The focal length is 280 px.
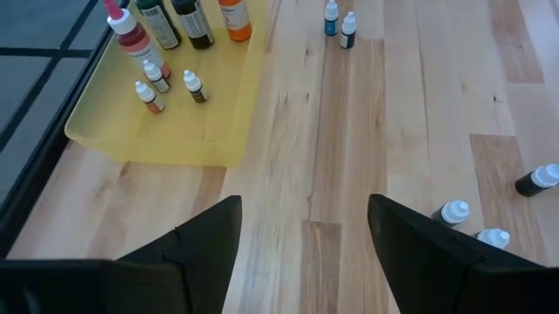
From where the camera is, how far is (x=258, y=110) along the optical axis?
13.93 inches

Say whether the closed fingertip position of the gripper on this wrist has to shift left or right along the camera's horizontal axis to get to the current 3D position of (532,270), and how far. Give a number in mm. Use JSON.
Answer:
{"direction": "right", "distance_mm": 30}

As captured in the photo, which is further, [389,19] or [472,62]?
[389,19]

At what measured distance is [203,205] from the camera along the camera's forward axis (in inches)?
12.03

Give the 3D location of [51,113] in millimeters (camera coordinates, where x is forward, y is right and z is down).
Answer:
(1537, -1260, -253)

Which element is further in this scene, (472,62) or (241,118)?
(472,62)

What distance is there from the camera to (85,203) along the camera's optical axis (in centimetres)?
32.4

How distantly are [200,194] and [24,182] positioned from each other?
0.214m

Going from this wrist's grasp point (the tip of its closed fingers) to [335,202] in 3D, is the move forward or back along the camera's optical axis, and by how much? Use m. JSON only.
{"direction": "forward", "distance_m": 0.179}

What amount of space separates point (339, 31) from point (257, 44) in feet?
0.408

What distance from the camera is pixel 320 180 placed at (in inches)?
11.90

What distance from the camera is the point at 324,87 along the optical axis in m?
0.358

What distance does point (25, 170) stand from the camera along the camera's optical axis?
1.105 feet

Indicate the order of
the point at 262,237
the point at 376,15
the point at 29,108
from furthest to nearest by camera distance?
the point at 29,108 > the point at 376,15 > the point at 262,237

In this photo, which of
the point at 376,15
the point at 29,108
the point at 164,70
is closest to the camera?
the point at 164,70

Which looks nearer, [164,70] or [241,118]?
[241,118]

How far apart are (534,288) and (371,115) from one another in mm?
303

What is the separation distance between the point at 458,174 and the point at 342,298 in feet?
0.559

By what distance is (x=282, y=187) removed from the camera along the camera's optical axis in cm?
30.4

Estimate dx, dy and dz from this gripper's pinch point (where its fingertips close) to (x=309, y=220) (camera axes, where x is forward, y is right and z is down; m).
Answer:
(0.175, 0.018, 0.042)

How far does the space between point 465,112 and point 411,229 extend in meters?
0.306

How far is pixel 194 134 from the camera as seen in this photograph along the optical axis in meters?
0.348

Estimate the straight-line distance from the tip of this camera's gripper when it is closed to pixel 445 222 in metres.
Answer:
0.198

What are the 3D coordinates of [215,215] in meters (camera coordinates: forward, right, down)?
(0.085, -0.020, 0.017)

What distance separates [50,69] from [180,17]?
6.286 feet

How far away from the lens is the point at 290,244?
27.6cm

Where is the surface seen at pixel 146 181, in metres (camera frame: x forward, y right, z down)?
(0.327, -0.157, 0.026)
